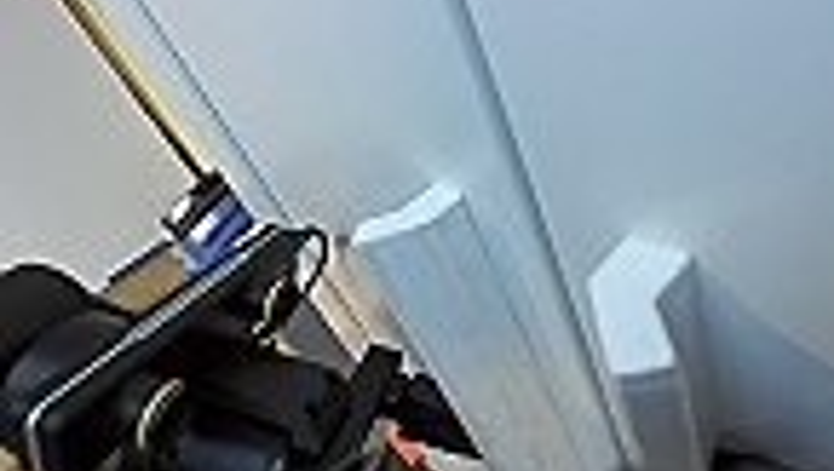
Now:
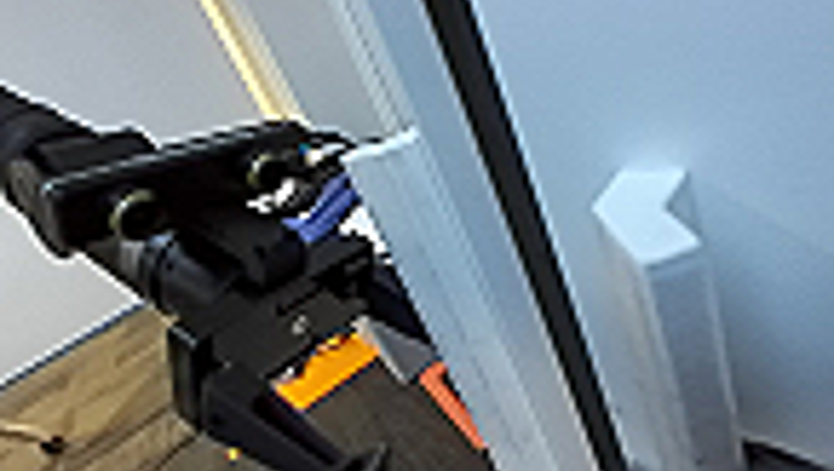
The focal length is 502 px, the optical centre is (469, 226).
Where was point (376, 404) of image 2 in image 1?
hidden
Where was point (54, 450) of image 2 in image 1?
out of view
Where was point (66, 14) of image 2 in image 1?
out of view
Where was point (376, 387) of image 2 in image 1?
hidden
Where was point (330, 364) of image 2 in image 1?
hidden
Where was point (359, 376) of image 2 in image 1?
hidden
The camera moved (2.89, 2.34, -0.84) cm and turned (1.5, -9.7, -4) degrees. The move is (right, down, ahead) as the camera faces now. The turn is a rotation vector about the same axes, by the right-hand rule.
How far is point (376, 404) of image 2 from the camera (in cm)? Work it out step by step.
Match in image 1: hidden, so can't triangulate
Estimated depth: about 165.0 cm
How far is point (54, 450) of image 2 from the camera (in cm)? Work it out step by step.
Match in image 1: out of view, so can't triangulate
Estimated depth: about 199.3 cm
